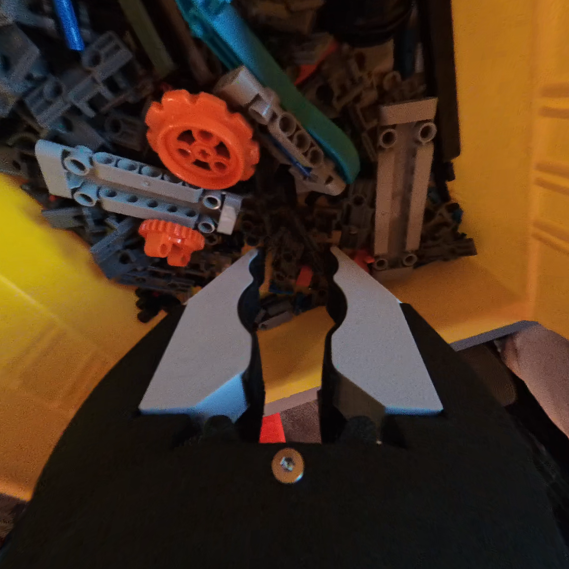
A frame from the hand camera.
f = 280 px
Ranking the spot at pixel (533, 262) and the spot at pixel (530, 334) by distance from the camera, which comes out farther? spot at pixel (530, 334)
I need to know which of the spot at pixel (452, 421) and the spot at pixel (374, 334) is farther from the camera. spot at pixel (374, 334)
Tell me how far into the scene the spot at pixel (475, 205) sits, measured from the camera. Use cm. 12.8
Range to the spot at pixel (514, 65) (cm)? 7.8
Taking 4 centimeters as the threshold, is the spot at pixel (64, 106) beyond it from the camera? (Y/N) Y
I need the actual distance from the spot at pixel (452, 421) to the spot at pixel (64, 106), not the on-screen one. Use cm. 14.5
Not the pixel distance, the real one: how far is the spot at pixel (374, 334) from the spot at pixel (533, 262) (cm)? 8.6
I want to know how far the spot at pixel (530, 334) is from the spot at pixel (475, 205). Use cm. 31.6
